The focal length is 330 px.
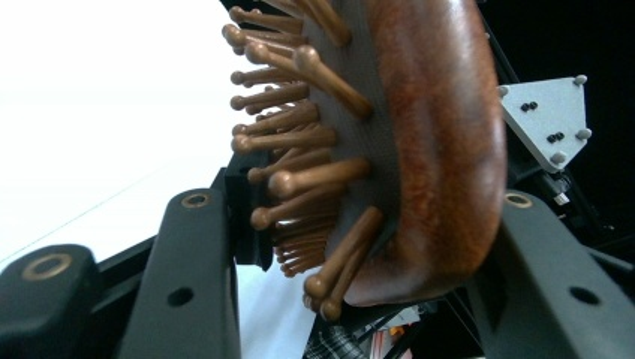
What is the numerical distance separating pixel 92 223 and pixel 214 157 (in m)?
0.13

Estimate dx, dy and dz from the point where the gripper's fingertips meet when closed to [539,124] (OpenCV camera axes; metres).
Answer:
(0.124, -0.027, 0.079)

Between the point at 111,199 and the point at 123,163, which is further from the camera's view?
the point at 123,163

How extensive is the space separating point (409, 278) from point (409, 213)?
0.66 inches

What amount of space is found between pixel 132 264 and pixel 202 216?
20mm

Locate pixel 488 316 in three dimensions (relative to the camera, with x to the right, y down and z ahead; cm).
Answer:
(4.0, 3.2, 7.5)

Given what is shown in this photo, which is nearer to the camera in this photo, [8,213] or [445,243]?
[445,243]

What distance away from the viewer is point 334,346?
36.0 cm

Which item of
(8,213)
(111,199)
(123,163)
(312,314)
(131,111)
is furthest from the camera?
(312,314)

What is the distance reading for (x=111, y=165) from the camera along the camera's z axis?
0.772 ft

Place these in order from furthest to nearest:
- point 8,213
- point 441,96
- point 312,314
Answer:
point 312,314 → point 8,213 → point 441,96

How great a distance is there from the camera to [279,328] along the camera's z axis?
281 millimetres

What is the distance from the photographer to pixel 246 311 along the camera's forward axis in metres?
0.26

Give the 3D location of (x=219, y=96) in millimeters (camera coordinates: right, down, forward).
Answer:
(-115, -98, 380)

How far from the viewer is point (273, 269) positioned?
12.18 inches

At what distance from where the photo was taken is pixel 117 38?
0.30m

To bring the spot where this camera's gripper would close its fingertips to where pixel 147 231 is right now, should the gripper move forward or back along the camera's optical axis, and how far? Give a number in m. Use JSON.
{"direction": "forward", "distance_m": 0.124}

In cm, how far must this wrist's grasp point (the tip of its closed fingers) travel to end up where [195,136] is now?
24.6

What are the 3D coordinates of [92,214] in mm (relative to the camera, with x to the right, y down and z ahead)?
(-146, 23, 209)

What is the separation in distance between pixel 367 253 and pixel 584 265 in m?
0.04

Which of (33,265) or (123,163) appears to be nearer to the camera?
(33,265)

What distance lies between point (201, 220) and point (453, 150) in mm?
56

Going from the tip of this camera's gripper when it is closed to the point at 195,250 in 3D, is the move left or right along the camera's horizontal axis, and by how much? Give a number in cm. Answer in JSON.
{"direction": "left", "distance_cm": 3.0}

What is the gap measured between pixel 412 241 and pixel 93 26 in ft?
1.13

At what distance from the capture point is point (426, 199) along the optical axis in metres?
0.06

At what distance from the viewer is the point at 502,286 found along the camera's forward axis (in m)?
0.07

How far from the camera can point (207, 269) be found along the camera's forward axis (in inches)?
2.44
